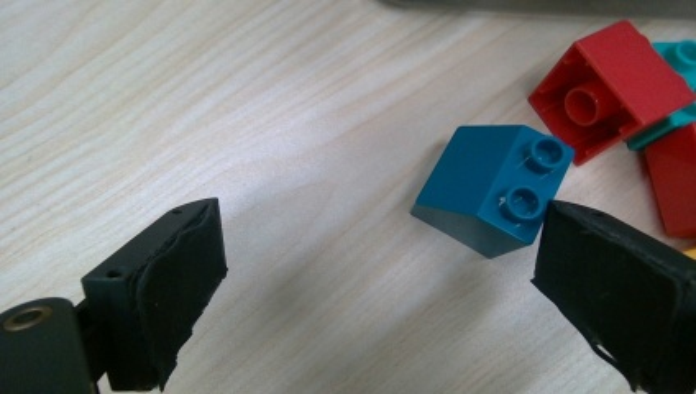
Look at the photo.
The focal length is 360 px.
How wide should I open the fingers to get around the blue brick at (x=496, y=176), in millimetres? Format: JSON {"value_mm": 30}
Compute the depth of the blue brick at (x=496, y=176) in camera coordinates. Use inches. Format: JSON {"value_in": 3.9}
